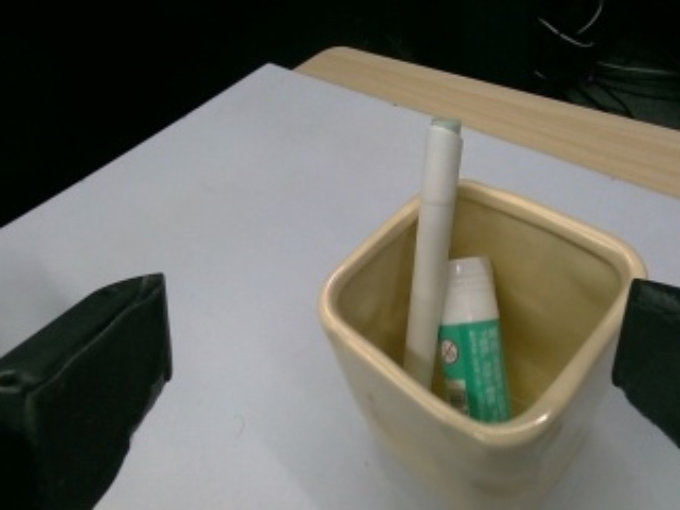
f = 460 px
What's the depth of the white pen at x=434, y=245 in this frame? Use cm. About 16.9 cm from the camera.
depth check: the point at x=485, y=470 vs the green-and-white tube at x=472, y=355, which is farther I'd go with the green-and-white tube at x=472, y=355.
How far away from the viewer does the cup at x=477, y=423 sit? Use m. Estimated at 0.116 m.
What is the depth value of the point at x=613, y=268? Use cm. Somewhere near 14.4 cm.
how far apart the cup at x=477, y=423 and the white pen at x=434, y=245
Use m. About 0.070 m.
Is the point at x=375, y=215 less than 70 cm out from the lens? Yes
